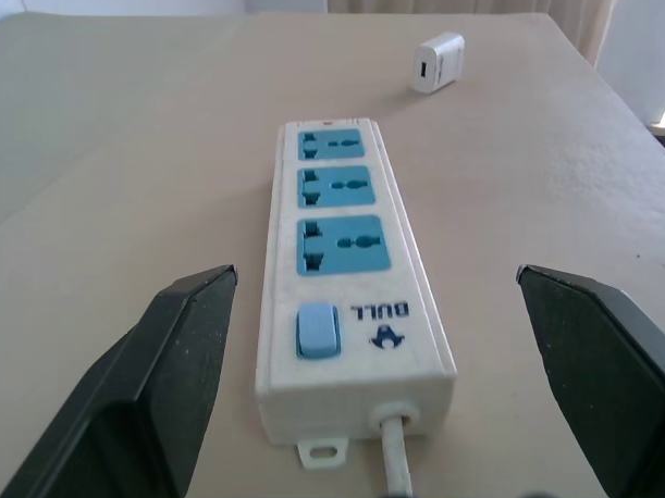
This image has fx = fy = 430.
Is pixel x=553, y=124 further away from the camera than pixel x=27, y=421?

yes

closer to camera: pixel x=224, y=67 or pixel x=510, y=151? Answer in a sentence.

That's pixel x=510, y=151.

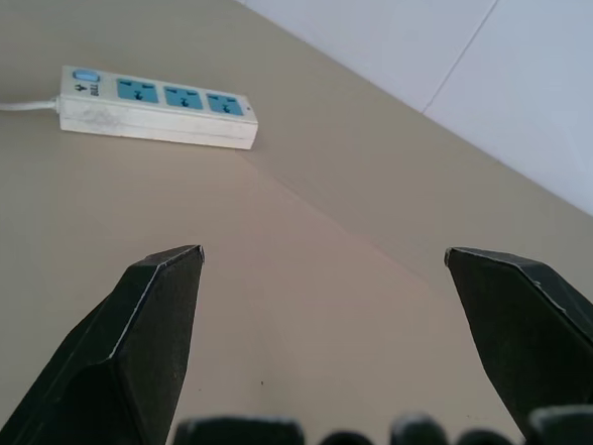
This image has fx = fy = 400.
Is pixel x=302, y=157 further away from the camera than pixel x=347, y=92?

no

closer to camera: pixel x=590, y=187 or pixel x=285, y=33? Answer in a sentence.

That's pixel x=590, y=187.

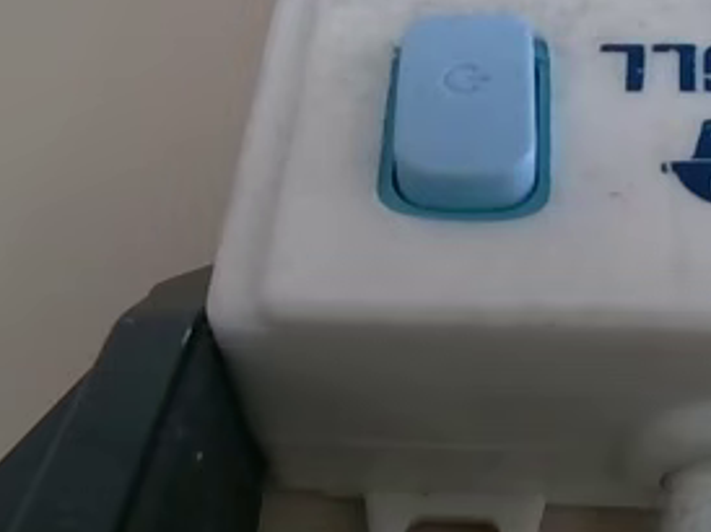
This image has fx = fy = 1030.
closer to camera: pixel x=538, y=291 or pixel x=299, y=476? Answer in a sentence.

That's pixel x=538, y=291.

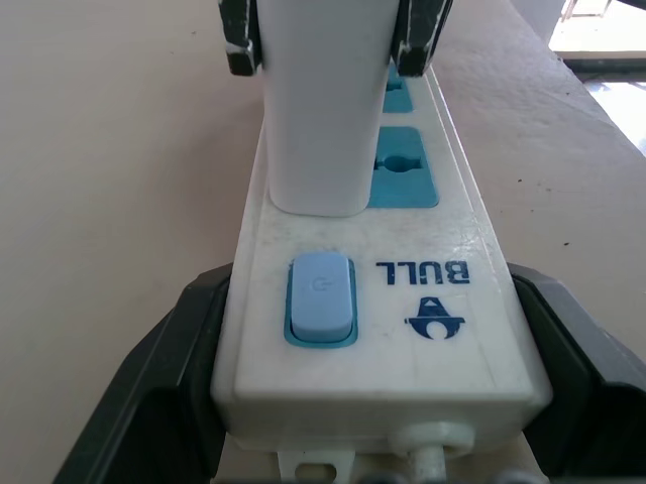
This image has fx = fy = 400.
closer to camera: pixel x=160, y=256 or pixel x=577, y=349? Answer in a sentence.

That's pixel x=577, y=349.

